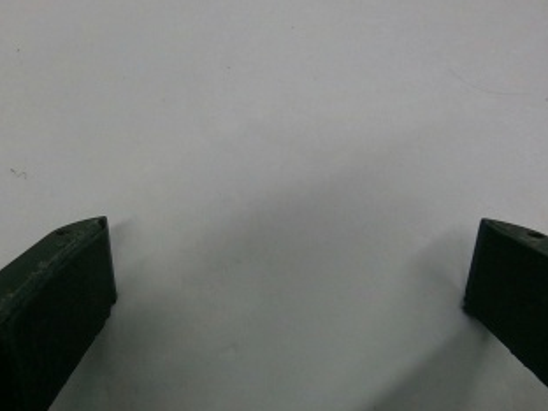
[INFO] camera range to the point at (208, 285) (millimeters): 102
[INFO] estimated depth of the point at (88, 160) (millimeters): 118
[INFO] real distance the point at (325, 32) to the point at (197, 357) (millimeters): 122
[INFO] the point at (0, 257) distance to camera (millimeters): 104
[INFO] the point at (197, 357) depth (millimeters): 94
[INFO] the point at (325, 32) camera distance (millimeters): 146
